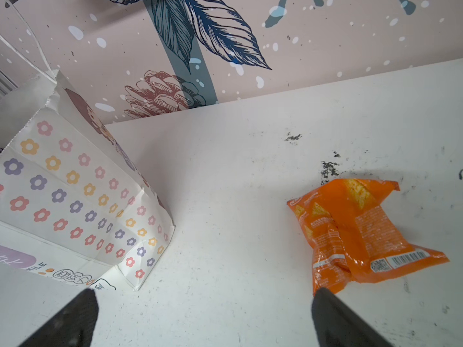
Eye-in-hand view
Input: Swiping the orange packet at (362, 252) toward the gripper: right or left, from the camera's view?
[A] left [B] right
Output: A
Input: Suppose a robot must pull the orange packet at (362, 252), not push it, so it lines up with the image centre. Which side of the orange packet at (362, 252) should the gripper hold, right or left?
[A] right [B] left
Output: B
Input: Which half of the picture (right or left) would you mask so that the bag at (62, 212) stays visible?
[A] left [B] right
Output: B
